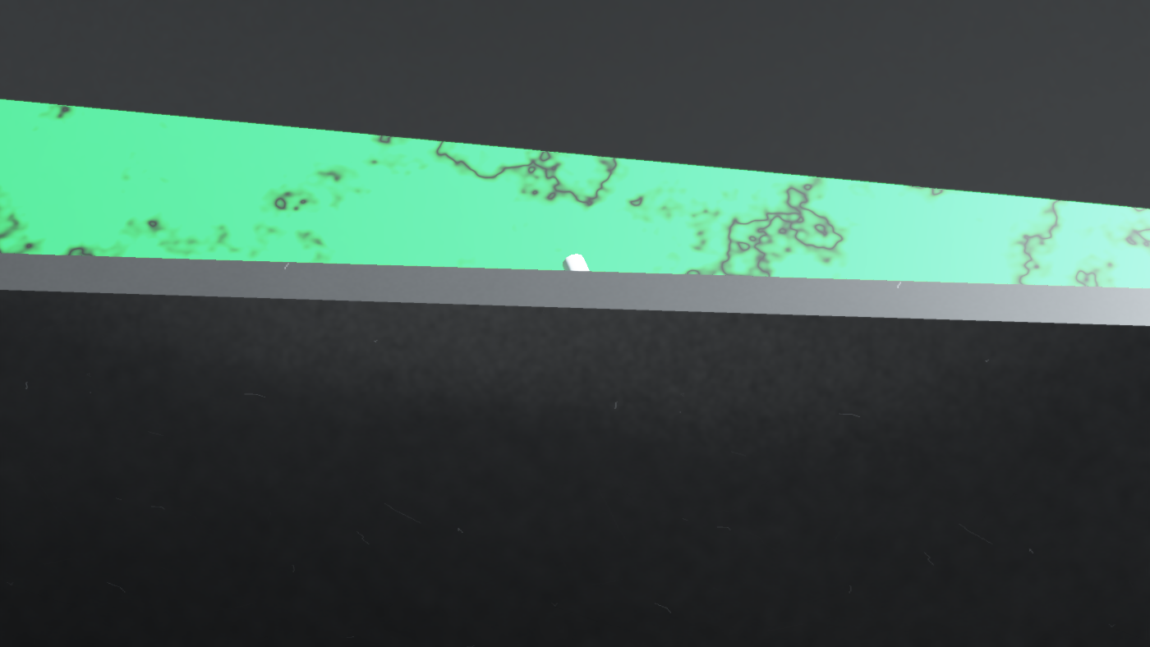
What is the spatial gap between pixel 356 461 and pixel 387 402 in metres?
0.017

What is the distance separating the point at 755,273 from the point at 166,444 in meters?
0.169

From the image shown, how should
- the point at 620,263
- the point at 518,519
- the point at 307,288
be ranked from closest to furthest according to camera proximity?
the point at 307,288, the point at 518,519, the point at 620,263

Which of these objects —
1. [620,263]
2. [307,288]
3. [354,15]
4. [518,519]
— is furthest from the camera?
[354,15]

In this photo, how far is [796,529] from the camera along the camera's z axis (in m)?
0.546

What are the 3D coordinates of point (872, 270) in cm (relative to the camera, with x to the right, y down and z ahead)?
(6.1, -1.1, 66.8)

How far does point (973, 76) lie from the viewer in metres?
1.792

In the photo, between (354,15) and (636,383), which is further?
(354,15)

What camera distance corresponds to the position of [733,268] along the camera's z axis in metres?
0.670

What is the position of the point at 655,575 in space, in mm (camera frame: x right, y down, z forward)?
(14, 43, 558)

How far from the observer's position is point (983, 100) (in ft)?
5.839

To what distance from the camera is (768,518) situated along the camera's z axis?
54.4 cm

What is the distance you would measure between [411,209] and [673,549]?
154 millimetres

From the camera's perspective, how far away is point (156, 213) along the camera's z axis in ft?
2.248

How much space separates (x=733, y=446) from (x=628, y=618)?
5.3 cm

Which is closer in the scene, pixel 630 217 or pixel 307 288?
pixel 307 288

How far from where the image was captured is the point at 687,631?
1.872ft

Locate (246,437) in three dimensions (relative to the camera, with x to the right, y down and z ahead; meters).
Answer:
(-0.054, 0.019, 0.537)

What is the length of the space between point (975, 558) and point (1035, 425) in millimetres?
37

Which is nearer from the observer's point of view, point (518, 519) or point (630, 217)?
point (518, 519)

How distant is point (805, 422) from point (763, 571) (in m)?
0.042

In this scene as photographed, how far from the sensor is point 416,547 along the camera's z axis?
1.828 feet

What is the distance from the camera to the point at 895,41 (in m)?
1.812
